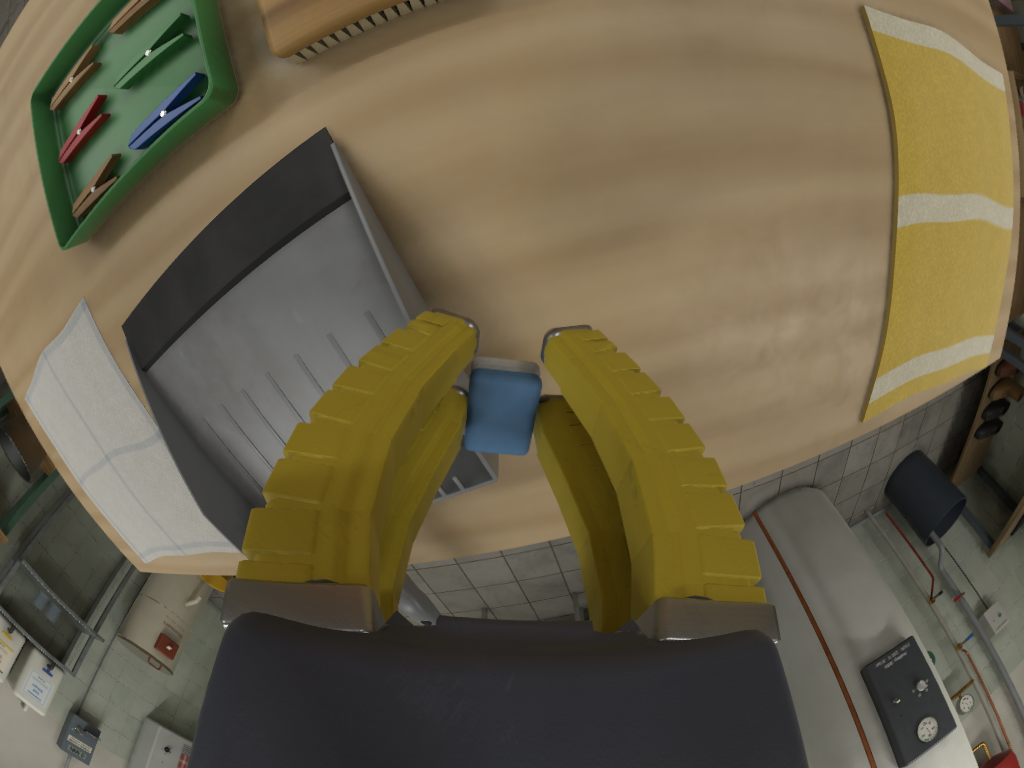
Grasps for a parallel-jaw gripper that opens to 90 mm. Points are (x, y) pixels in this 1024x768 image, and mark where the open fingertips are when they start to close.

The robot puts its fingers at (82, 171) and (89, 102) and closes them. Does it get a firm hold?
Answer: Yes

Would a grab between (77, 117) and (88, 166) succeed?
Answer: Yes

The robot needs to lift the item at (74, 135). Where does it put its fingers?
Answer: [[83, 105], [98, 160]]

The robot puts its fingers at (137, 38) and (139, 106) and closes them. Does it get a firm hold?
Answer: Yes

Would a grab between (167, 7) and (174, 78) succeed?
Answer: Yes

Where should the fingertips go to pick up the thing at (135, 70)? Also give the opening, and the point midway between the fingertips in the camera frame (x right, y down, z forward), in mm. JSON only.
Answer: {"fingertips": [[150, 35], [155, 79]], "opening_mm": 40, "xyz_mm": [-234, -213, 122]}

